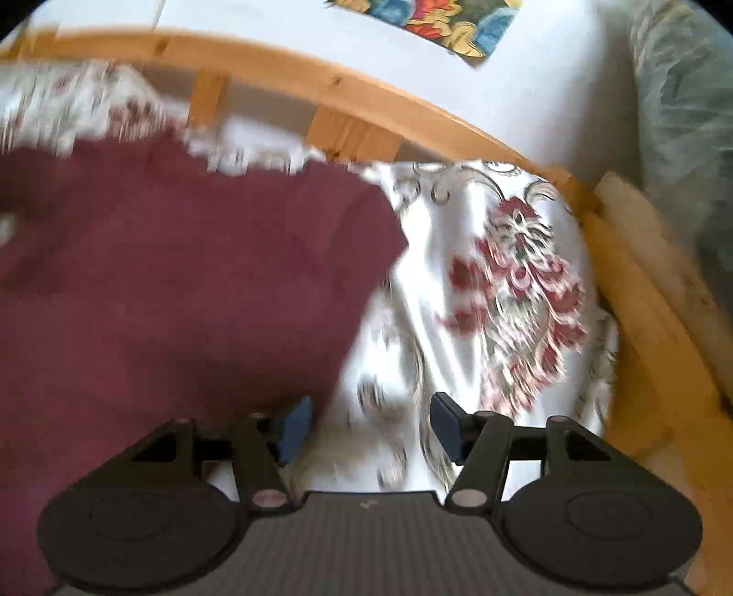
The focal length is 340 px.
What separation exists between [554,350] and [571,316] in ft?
0.124

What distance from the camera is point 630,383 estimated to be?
23.7 centimetres

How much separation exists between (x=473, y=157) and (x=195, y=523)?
17.63 inches

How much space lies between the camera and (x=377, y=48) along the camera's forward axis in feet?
1.187

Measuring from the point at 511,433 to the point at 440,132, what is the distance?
0.394m

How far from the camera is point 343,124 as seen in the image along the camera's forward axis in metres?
0.381

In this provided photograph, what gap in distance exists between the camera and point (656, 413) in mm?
200

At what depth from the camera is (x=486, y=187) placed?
0.931 ft

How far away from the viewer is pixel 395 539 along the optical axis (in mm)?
46

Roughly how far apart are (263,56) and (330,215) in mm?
270

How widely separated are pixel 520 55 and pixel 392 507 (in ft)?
1.741

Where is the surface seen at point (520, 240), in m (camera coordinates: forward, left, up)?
(0.267, -0.127, 0.067)

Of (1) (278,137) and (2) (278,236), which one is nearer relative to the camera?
(2) (278,236)

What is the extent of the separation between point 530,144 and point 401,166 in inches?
9.12

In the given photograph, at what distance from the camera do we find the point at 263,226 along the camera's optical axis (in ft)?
0.889

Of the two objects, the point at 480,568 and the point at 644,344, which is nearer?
the point at 480,568

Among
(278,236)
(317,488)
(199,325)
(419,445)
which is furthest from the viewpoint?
(278,236)

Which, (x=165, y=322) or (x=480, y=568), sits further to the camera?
(x=165, y=322)

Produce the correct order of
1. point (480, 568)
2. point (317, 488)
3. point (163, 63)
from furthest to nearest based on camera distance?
point (163, 63)
point (317, 488)
point (480, 568)

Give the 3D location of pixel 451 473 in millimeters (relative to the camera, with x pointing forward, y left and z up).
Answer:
(190, -50, -95)

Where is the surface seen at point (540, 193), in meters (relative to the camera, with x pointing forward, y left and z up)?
(0.289, -0.166, 0.123)

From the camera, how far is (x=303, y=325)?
0.746 ft

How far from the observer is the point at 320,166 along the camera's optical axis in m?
0.335
